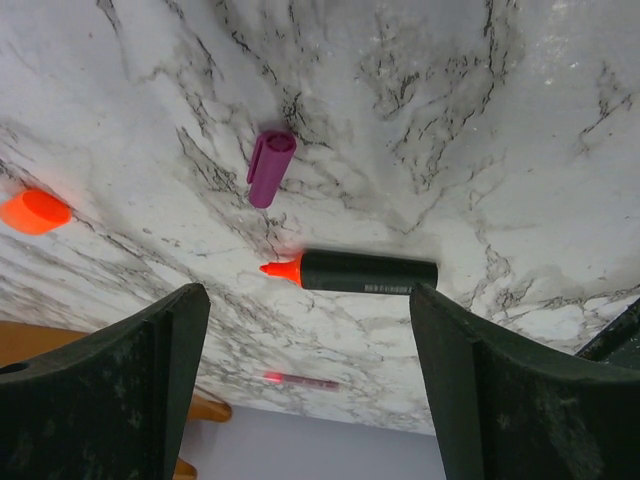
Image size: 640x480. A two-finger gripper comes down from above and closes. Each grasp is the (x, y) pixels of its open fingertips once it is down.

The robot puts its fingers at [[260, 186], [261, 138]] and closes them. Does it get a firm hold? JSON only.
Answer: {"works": false, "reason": "too_narrow"}

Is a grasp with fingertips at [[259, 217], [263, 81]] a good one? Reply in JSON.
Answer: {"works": true}

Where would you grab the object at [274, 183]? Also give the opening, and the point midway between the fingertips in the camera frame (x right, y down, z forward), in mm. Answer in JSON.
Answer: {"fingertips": [[258, 210], [295, 107]], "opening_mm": 68, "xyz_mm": [-20, -31, 161]}

